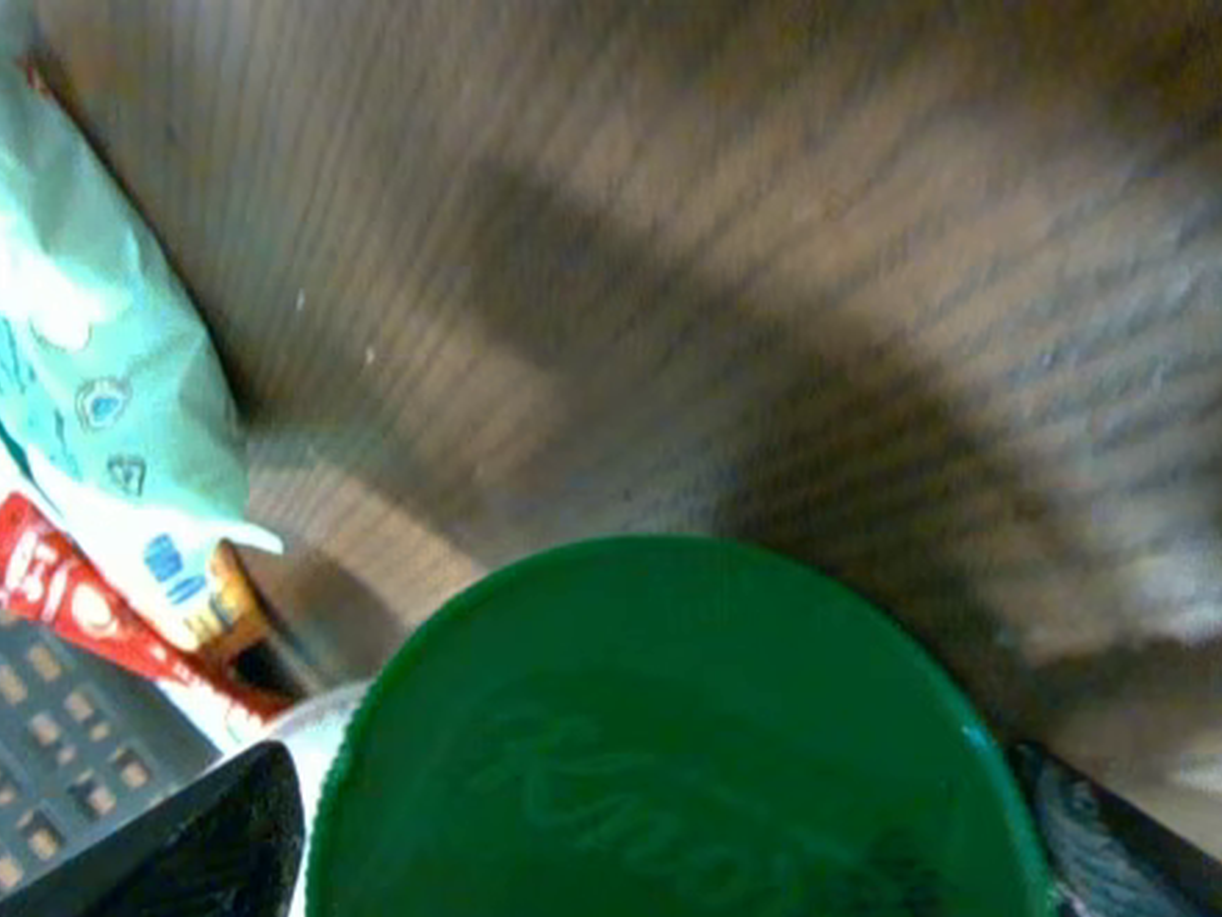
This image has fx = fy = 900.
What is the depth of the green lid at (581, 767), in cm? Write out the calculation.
Physical span: about 5.9 cm
Endpoints: (336, 767), (1001, 767)
Apparent span = 1001 - 336 = 665 px
Depth = focal length * physical span / apparent span = 900 * 5.9 / 665 = 8.0 cm
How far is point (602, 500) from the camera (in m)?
0.12
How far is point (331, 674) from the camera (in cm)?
28.5
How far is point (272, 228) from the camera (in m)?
0.14
